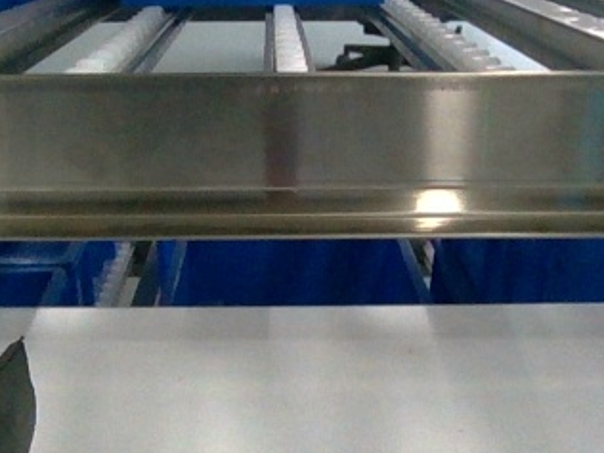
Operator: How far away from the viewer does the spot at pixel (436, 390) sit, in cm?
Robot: It's roughly 46.0 centimetres from the lens.
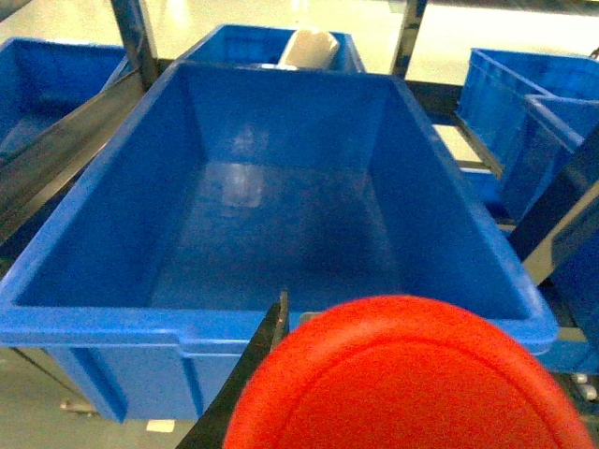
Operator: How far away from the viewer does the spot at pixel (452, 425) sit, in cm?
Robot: It's roughly 8.8 centimetres from the lens.
